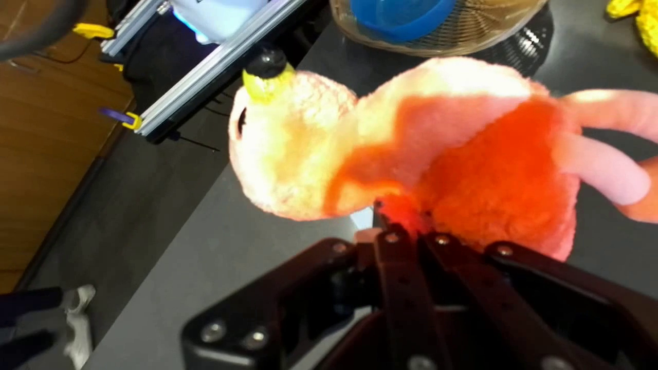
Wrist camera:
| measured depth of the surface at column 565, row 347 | 3 inches |
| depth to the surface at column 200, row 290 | 20 inches |
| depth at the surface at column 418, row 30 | 15 inches |
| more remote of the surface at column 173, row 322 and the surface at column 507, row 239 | The surface at column 173, row 322 |
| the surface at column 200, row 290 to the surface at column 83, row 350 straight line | 63 inches |
